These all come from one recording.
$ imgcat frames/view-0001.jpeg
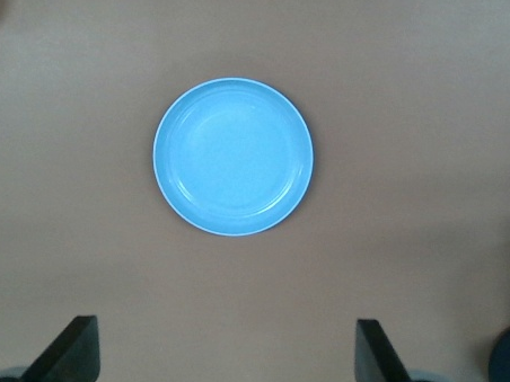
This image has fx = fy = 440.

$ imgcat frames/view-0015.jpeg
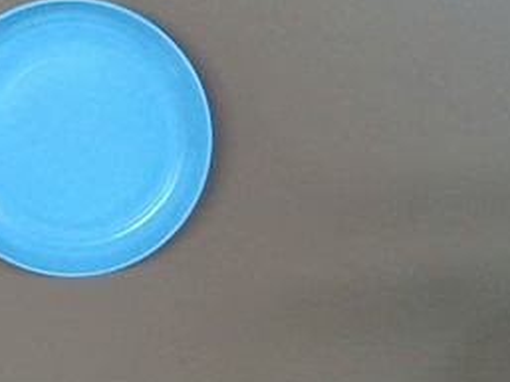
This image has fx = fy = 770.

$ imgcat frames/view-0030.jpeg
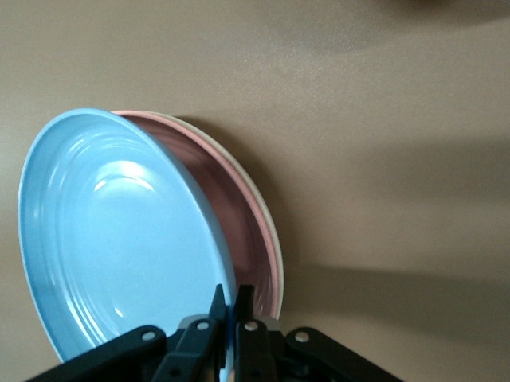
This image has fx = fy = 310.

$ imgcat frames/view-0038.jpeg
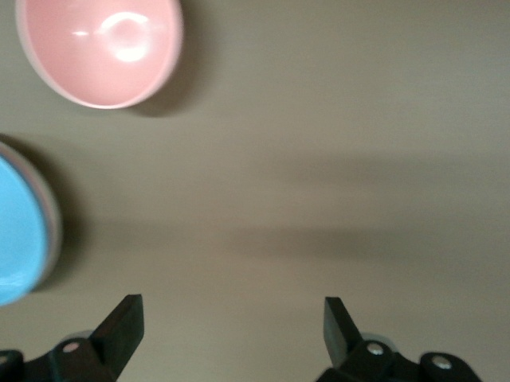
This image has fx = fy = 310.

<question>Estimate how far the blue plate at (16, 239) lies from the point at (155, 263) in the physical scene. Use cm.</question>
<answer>15.1 cm</answer>
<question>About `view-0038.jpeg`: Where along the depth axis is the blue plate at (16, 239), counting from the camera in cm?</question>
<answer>34.0 cm</answer>
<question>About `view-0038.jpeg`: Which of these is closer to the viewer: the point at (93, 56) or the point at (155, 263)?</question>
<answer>the point at (93, 56)</answer>
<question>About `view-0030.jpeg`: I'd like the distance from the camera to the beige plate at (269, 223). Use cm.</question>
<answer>17.0 cm</answer>
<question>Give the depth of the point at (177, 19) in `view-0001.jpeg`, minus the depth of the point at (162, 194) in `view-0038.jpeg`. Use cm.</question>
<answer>18.3 cm</answer>
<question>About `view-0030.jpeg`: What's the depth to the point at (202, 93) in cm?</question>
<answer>21.0 cm</answer>
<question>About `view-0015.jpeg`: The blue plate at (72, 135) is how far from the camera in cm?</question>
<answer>54.6 cm</answer>
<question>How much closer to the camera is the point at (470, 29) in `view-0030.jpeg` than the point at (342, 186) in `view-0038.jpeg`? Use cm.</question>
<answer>19.4 cm</answer>
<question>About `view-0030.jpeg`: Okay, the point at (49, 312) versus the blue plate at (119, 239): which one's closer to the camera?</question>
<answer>the blue plate at (119, 239)</answer>
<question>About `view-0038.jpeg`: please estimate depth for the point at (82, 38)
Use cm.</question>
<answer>30.5 cm</answer>
